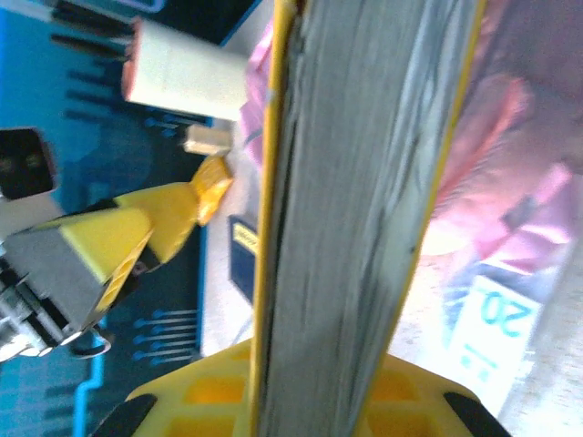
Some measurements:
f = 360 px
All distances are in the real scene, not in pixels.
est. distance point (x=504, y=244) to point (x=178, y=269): 75.5 cm.
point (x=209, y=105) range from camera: 65.6 cm.
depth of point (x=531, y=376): 23.6 cm.
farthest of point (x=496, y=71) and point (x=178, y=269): Point (x=178, y=269).
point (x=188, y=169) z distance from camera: 87.8 cm.
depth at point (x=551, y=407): 22.8 cm.
